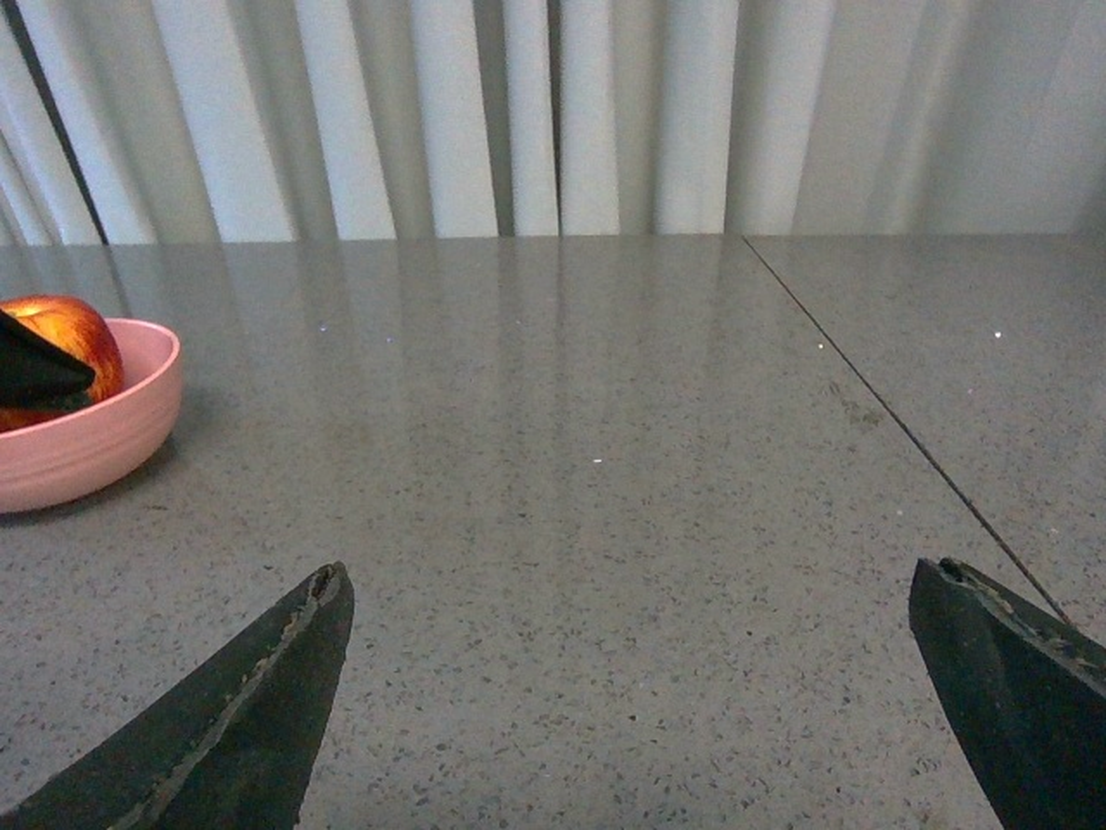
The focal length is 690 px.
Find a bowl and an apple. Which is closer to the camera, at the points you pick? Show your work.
Bowl: pixel (56, 462), depth ~ 27.8 cm
Apple: pixel (59, 319), depth ~ 31.2 cm
Comparison: 27.8 < 31.2
Closer: bowl
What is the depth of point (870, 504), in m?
0.314
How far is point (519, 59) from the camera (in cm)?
59.9
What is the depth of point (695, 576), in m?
0.274
